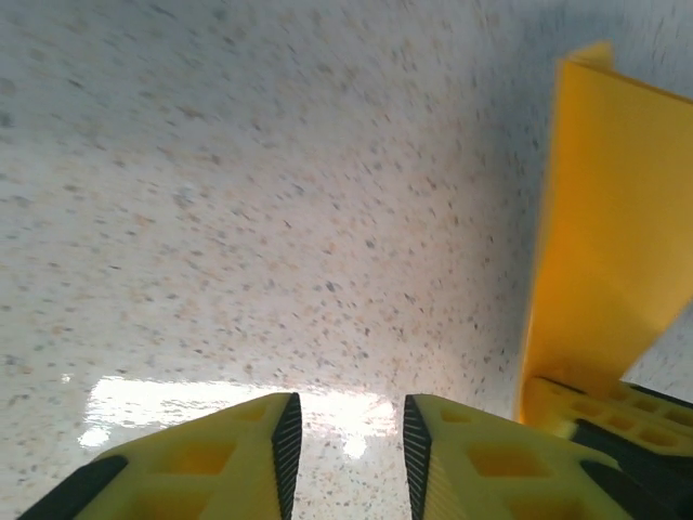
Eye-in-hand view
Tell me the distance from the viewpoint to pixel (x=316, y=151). 18.0 centimeters
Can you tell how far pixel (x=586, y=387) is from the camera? 17.5 centimeters
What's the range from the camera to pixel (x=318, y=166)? 18.1 centimeters
